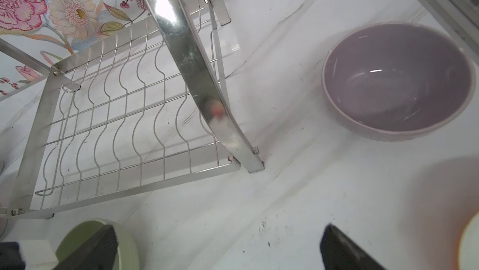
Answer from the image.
- Sweeping sideways from the photo's centre, which direction gets you to the bowl @ (x=398, y=78) before you hit the edge, left or right?
- right
- If this photo were printed on thin paper and viewed from the front, which side would the dish rack @ (x=135, y=128) be on, left or right?
- left
